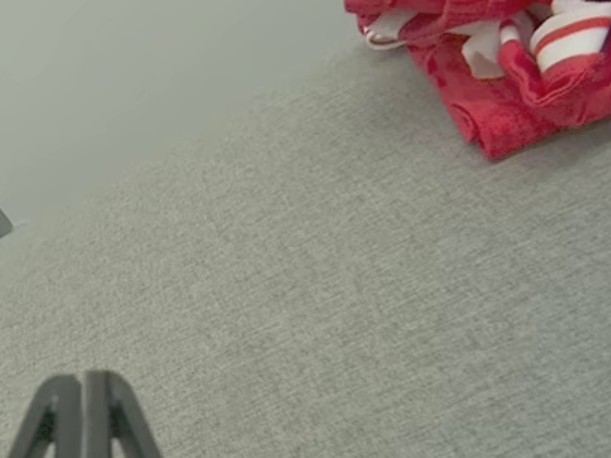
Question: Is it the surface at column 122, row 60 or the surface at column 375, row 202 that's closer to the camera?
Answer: the surface at column 375, row 202

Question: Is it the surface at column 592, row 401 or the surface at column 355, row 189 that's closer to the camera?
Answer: the surface at column 592, row 401

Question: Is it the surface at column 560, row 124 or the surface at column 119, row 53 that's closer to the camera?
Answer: the surface at column 560, row 124

